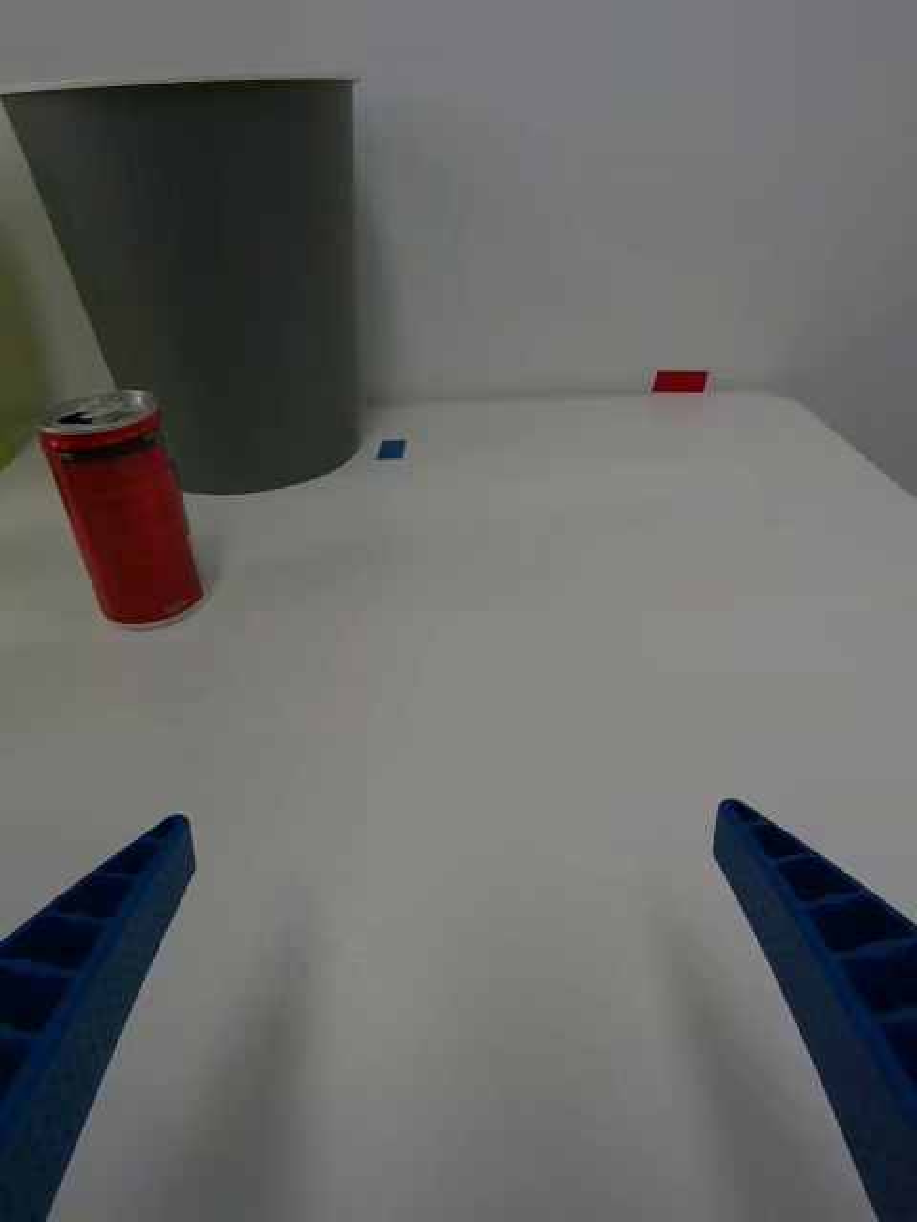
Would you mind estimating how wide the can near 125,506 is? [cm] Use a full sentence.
For the can near 125,506, the width is 5.1 cm.

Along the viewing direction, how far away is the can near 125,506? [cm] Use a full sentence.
Along the camera's viewing axis, the can near 125,506 is 33.2 cm out.

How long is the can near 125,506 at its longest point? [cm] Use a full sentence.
The actual length of the can near 125,506 is close to 11.3 cm.

